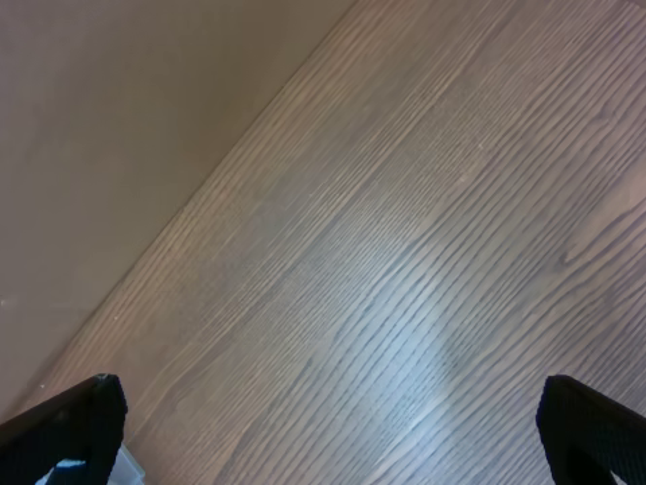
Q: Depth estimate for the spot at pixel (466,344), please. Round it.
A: 17 inches
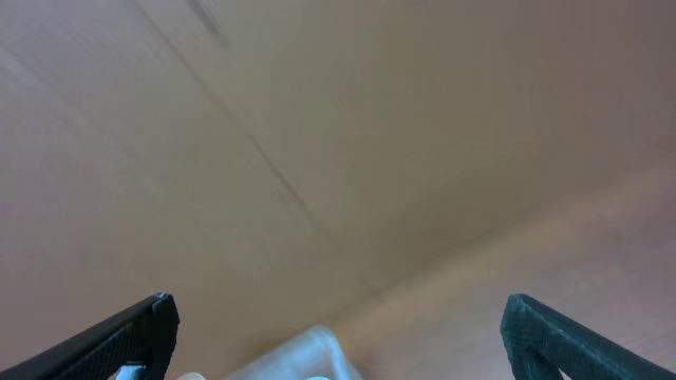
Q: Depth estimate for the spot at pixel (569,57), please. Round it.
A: 18 inches
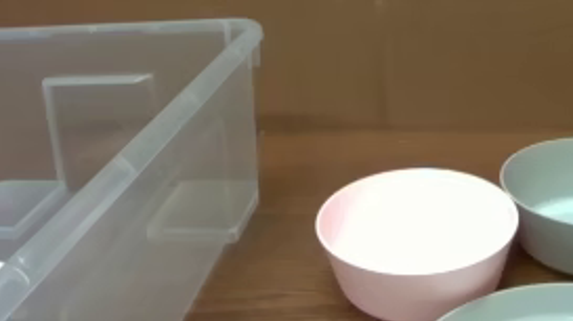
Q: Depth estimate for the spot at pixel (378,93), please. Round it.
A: 25 inches
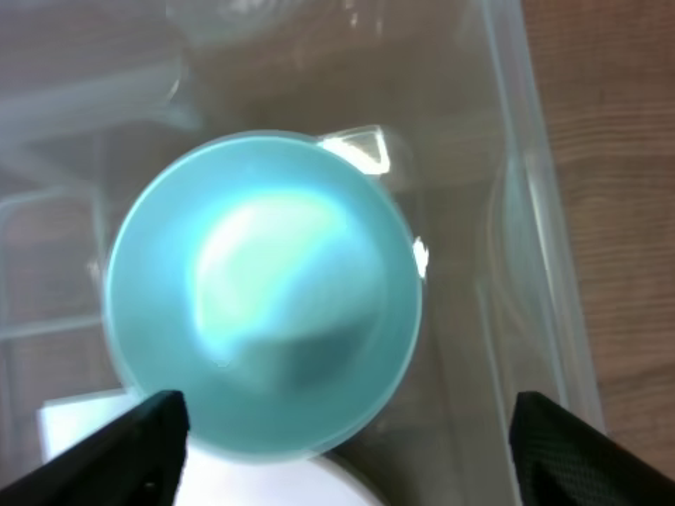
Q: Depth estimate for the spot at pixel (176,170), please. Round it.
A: 7 inches
